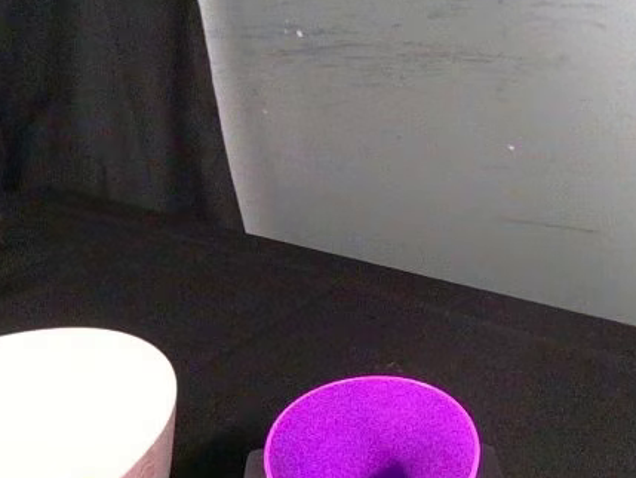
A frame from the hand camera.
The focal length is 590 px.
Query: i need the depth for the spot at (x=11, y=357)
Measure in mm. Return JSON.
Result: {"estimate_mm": 254}
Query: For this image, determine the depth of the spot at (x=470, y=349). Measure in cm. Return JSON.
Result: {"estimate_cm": 35.6}
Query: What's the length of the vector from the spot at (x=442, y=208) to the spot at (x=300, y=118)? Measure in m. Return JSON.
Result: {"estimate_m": 0.259}
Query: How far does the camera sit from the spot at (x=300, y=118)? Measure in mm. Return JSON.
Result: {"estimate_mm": 875}
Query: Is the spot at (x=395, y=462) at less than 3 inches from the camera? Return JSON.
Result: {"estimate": false}
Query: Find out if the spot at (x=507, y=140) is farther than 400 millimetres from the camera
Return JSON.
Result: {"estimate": true}
